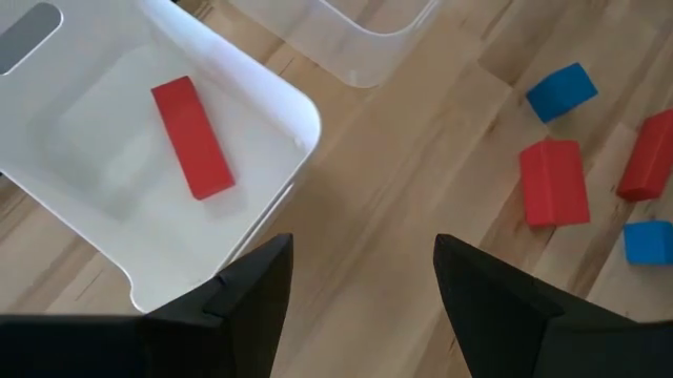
(1) In the real world, how wide is the red bar (centimetres)?
Solution: 3.0 centimeters.
(2) Next, the distance between the white bin at (267, 100) and the red bar at (191, 137). [centimetres]
Solution: 6.7 centimeters.
(3) From end to end, how long is the red bar (centimetres)?
Solution: 9.3 centimeters.
